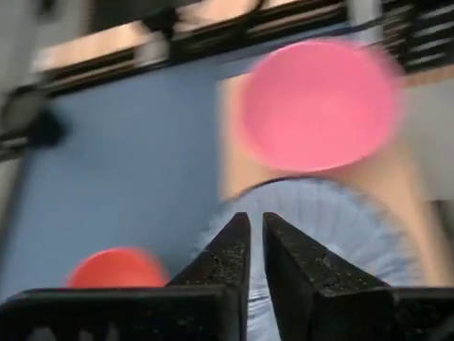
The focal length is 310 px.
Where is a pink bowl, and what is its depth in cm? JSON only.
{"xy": [317, 104], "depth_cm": 33.9}
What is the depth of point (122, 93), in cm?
73.0
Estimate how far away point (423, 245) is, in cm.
27.5
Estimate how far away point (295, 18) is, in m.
0.635
